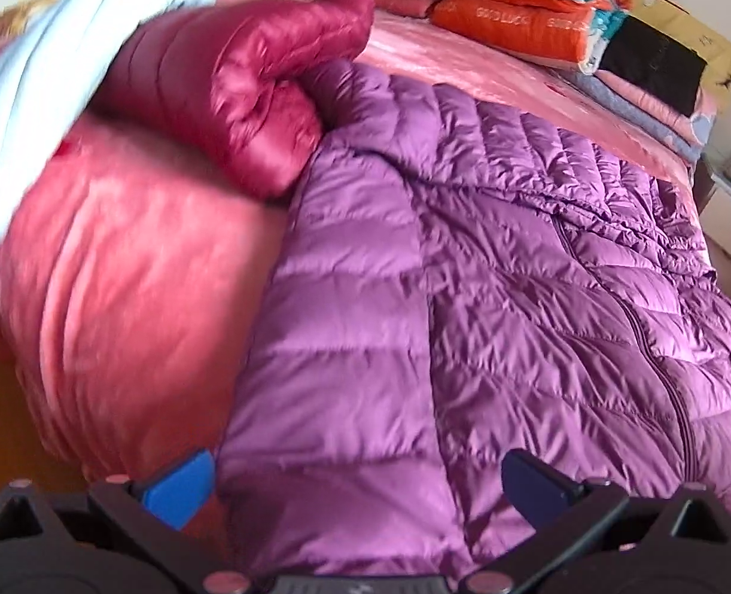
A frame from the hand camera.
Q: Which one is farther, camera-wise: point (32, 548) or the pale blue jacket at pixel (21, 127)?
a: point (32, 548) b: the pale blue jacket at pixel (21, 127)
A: b: the pale blue jacket at pixel (21, 127)
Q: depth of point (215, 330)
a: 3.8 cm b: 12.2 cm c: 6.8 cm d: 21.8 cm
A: d: 21.8 cm
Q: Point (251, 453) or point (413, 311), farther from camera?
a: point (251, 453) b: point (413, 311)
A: b: point (413, 311)
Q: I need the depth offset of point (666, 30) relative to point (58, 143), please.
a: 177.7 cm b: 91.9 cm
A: b: 91.9 cm
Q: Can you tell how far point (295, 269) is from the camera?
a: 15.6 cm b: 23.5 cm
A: b: 23.5 cm
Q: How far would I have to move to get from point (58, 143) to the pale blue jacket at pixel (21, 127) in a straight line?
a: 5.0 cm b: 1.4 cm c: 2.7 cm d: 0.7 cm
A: a: 5.0 cm
